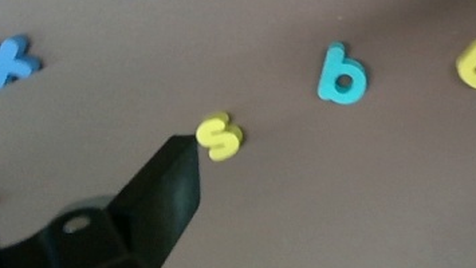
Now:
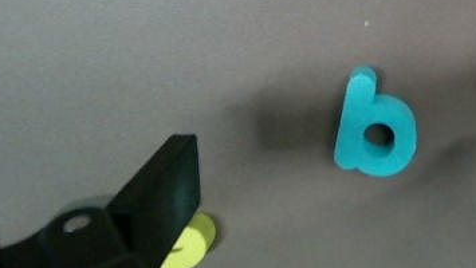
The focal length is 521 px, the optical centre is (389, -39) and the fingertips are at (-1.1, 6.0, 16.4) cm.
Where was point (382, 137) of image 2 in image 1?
[346, 82]
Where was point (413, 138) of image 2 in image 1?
[364, 83]
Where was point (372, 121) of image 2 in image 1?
[341, 73]
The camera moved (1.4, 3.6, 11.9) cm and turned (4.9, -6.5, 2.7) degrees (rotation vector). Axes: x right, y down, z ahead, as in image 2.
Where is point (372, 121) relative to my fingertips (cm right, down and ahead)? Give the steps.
Match in image 1: (341, 73)
Lens distortion: small
Corrected for the turn = (341, 73) rotated by (-4.9, 6.5, -2.7) degrees = (406, 121)
Shift in x = 406 − 372 = 34 px
Pixels from centre = 406 − 389 = 17 px
Depth = (focal length × move right − pixels from centre × move ahead) / shift = (521 × 1.4 − 17 × 11.9) / 34 = (729.4 − 202.3) / 34 = 527.1 / 34 = 15.5 cm
Right of the camera = (x − centre x) × depth / focal length = (372 − 389) × 15.5 / 521 = -0.5 cm
Down from the camera = (y − centre y) × depth / focal length = (121 − (-39)) × 15.5 / 521 = 4.8 cm
From the fingertips = (right, down, depth) − fingertips = (-0.5, 4.8, 15.5) − (-1.1, 6.0, 16.4) = (0.6, -1.2, -0.9) cm
Would the fingertips close on that exact spot? maybe
